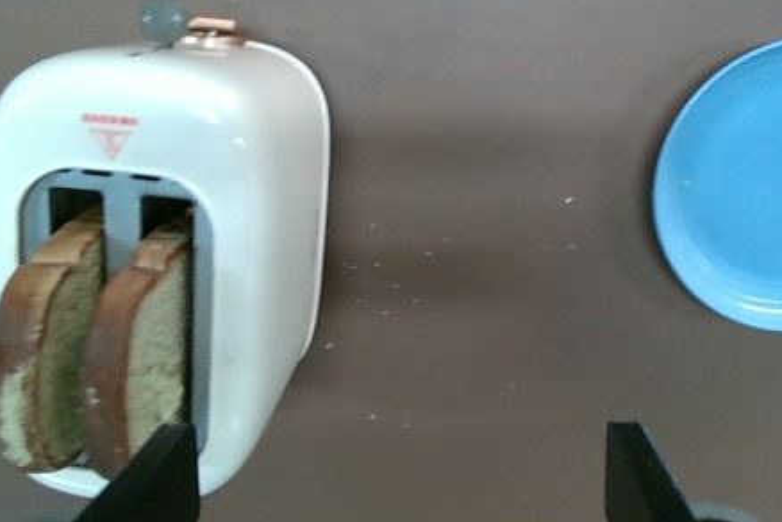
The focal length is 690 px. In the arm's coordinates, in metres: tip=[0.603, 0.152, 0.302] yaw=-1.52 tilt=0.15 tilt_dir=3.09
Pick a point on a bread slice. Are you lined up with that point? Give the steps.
Bread slice: at (47, 301)
Spot straight below the gripper: (439, 156)
Offset right in the image ~ -0.152 m
Offset up in the image ~ -0.011 m
Image right, in the arm's axes = (cos(yaw), sin(yaw)) = (cos(-1.52), sin(-1.52)) = (0.051, -0.999)
Image up, in the arm's axes = (-sin(yaw), cos(yaw)) = (0.999, 0.051)
Move = offset right * image right + offset up * image up = -0.152 * (0.051, -0.999) + (-0.011) * (0.999, 0.051) = (-0.019, 0.151) m
Target = tip + move = (0.603, 0.152) + (-0.019, 0.151) = (0.584, 0.303) m
Length of the move = sqrt((-0.019)**2 + 0.151**2) = 0.152 m
Lined up (within 0.02 m)? 0.152 >= 0.02, so no
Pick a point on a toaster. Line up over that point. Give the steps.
Toaster: at (199, 120)
Spot straight below the gripper: (439, 156)
Offset right in the image ~ -0.098 m
Offset up in the image ~ 0.053 m
Image right, in the arm's axes = (cos(yaw), sin(yaw)) = (cos(-1.52), sin(-1.52)) = (0.051, -0.999)
Image up, in the arm's axes = (-sin(yaw), cos(yaw)) = (0.999, 0.051)
Move = offset right * image right + offset up * image up = -0.098 * (0.051, -0.999) + 0.053 * (0.999, 0.051) = (0.048, 0.101) m
Target = tip + move = (0.603, 0.152) + (0.048, 0.101) = (0.651, 0.253) m
Length of the move = sqrt(0.048**2 + 0.101**2) = 0.112 m
Already lined up (within 0.02 m)? 0.112 >= 0.02, so no
